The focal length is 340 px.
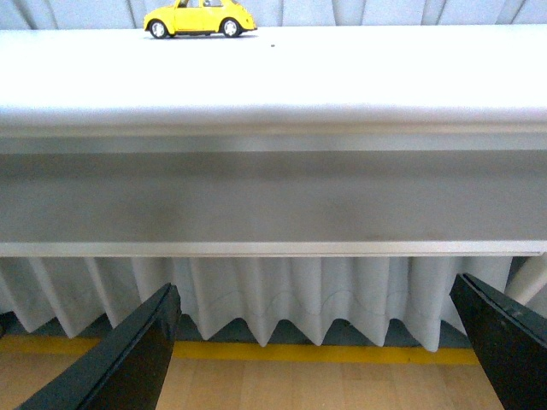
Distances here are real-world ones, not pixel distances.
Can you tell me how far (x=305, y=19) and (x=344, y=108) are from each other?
40.7 centimetres

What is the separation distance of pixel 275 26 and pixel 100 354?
0.574m

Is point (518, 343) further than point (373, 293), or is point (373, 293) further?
point (373, 293)

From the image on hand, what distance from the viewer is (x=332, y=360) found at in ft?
2.766

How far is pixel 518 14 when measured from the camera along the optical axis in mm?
567

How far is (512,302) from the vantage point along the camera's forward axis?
0.082 metres

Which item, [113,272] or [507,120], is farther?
[113,272]

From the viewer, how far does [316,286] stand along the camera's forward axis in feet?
2.550

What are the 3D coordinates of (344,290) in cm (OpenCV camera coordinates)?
(17.7, 20.4, 84.7)

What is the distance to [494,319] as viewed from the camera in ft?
0.269

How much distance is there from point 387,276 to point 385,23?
50.4 cm

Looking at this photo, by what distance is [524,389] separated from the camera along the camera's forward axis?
0.245 ft

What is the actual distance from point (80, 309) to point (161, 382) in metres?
0.938

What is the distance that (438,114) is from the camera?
0.232 metres

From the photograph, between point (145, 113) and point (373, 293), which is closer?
point (145, 113)

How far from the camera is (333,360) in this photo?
0.843m

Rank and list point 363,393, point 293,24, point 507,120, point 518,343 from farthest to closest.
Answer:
point 363,393 → point 293,24 → point 507,120 → point 518,343

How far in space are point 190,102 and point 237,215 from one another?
270 mm

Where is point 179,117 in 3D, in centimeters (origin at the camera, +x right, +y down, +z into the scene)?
(-6.6, -6.4, 23.7)

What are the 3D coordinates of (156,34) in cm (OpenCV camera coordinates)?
(-15.9, -23.8, 45.9)

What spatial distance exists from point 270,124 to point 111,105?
0.113 metres

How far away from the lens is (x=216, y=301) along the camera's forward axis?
2.739ft

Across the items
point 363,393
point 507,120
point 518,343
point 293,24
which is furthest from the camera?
point 363,393
